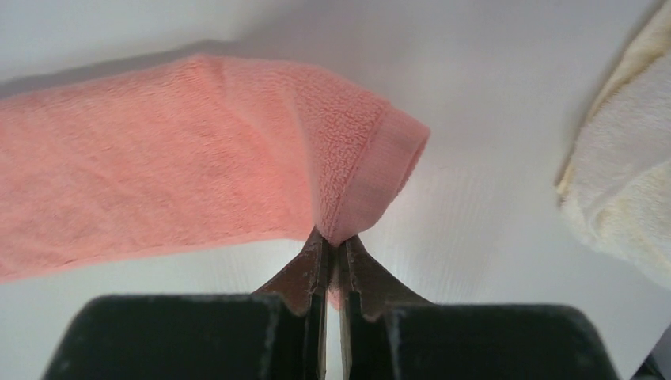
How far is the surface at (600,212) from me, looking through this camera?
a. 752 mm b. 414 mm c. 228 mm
c
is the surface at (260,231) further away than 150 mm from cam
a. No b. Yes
b
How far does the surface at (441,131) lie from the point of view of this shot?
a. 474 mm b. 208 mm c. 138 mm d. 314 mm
b
